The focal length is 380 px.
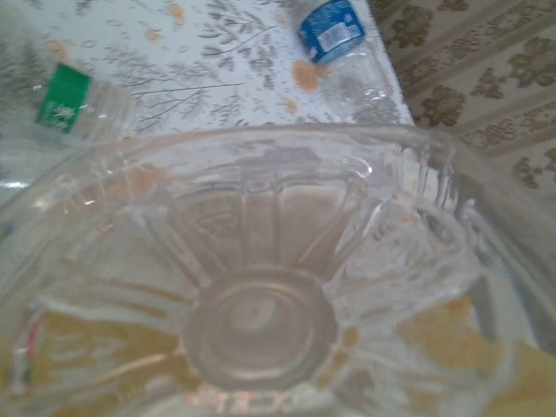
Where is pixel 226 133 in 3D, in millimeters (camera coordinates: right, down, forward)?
(-45, -65, 325)

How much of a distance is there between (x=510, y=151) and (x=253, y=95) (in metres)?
0.407

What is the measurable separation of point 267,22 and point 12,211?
12.44 inches

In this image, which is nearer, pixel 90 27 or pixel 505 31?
pixel 90 27

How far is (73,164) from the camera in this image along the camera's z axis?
24.1cm

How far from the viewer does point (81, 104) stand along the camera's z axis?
0.210 metres

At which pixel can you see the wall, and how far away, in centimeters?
(502, 50), 52.4 centimeters

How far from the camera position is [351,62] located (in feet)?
1.625

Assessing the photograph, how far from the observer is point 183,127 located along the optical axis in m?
0.304

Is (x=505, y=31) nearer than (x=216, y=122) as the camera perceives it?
No

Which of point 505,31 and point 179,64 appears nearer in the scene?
point 179,64

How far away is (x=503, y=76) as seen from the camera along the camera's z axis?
53.1 cm

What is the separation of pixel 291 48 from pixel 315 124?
0.102 metres

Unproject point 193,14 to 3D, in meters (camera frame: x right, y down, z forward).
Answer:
(-0.078, -0.179, 0.340)

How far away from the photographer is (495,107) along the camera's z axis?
54.7 cm

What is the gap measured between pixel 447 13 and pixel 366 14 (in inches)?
4.94

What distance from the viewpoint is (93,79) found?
0.217 meters

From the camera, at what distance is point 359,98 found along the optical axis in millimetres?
486
